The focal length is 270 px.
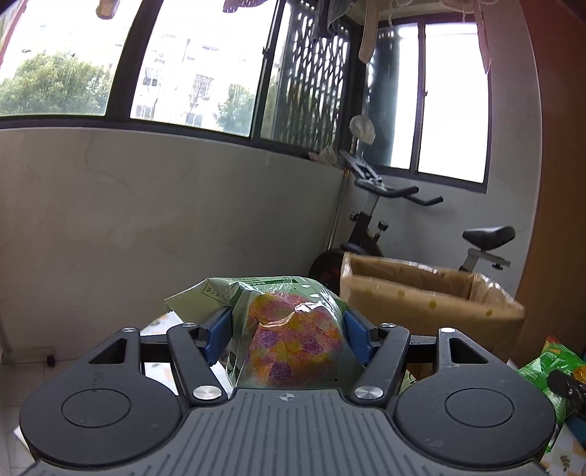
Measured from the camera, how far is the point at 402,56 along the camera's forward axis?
1476 mm

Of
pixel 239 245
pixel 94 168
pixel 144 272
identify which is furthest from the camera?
pixel 239 245

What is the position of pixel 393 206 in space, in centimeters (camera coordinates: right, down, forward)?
(58.6, -22.3, 146.8)

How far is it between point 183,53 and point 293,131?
75.7 cm

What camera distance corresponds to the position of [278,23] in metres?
1.201

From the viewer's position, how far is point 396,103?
155.3cm

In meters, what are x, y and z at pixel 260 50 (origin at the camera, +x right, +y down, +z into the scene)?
(-0.155, -1.061, 1.219)

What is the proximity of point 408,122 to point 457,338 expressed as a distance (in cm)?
177.1

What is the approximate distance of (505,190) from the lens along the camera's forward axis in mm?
1002

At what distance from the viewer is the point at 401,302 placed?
308mm

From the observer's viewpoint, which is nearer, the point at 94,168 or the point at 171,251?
the point at 94,168

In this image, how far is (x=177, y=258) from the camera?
111.0cm

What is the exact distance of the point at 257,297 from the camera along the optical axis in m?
0.126

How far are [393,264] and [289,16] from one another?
5.247 ft

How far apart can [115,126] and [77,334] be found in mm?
901

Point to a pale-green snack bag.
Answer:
(293,330)

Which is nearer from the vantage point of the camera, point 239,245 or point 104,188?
point 104,188

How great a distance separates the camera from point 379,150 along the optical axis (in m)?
1.665
